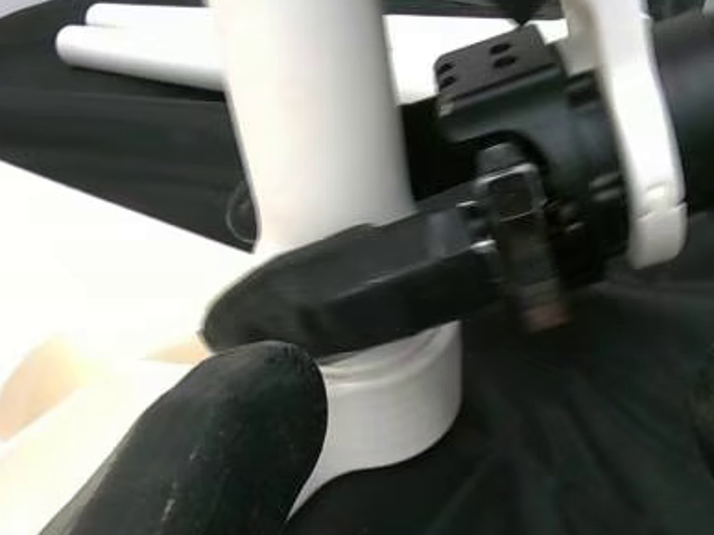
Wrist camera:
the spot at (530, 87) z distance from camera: 6 inches
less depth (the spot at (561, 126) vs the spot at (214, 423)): the spot at (214, 423)
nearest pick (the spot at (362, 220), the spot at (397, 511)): the spot at (362, 220)
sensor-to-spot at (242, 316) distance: 7 inches
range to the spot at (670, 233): 6 inches
